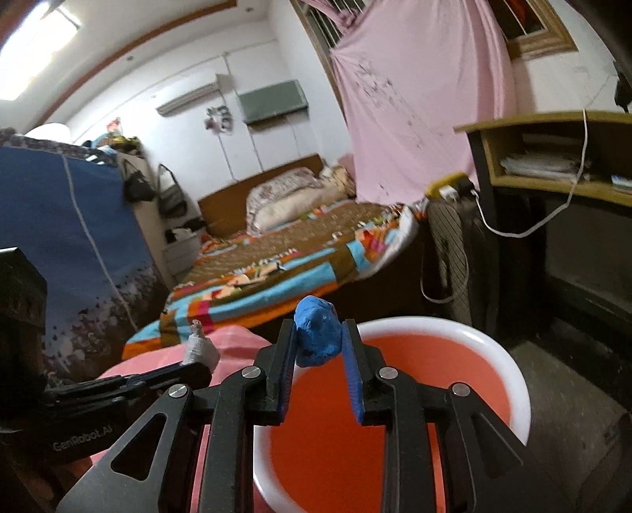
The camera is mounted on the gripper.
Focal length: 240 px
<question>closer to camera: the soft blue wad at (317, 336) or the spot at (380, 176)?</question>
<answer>the soft blue wad at (317, 336)</answer>
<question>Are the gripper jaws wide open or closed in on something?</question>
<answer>The jaws are closed in on something, with their tips close together.</answer>
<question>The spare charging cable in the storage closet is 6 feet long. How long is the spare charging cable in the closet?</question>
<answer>The spare charging cable is 6 feet long.</answer>
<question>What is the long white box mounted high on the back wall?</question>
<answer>It's a wall-mounted air conditioner.</answer>
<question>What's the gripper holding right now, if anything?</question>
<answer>It's holding a small crumpled blue wad between its fingertips.</answer>
